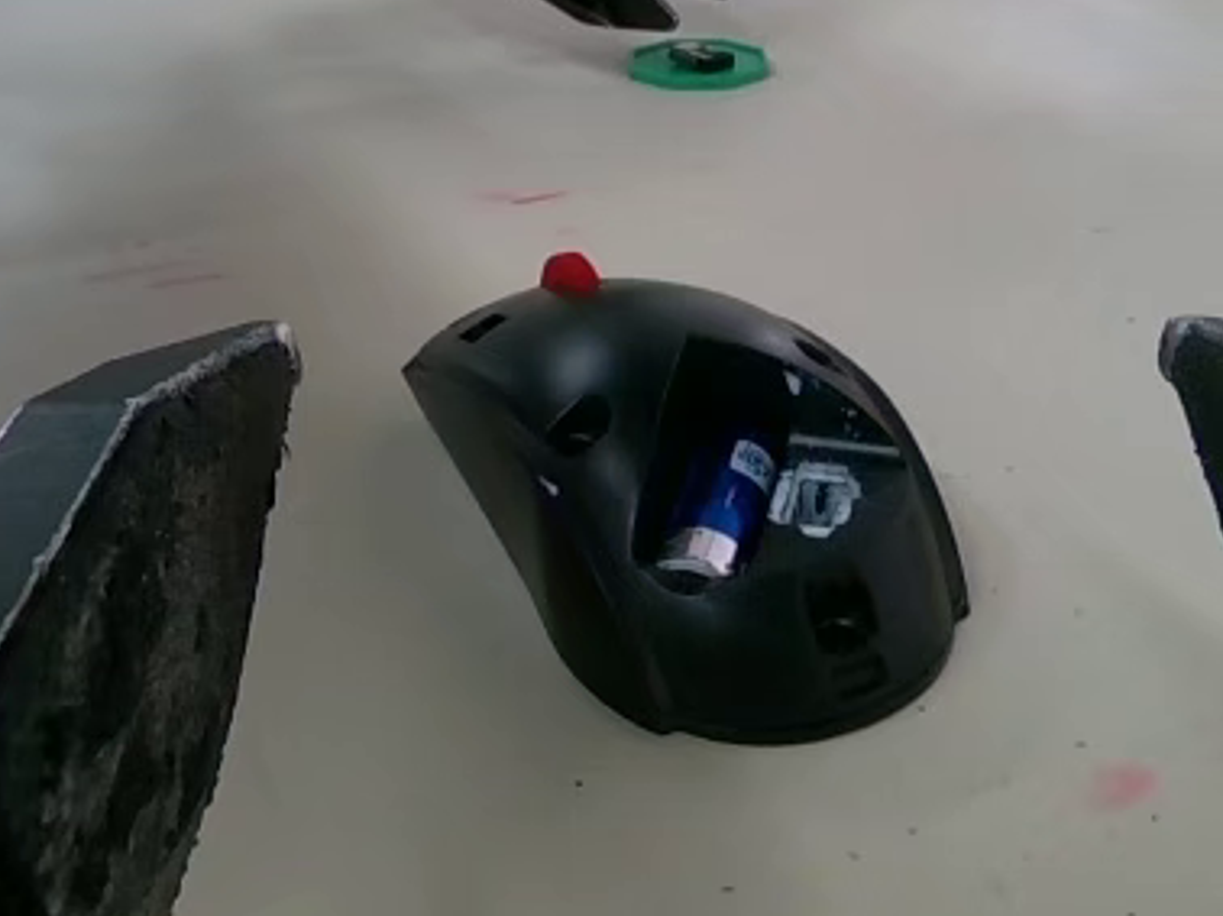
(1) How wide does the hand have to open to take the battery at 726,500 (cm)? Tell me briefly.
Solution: The span of the battery at 726,500 from edge to edge is 1.1 centimeters.
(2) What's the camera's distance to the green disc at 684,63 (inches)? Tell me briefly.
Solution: The green disc at 684,63 sits 16.8 inches from the camera.
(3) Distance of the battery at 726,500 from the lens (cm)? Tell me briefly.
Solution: The battery at 726,500 sits 17.6 centimeters from the camera.
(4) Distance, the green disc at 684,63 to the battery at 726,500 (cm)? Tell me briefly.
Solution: Straight-line distance, the green disc at 684,63 to the battery at 726,500: 27.0 centimeters.
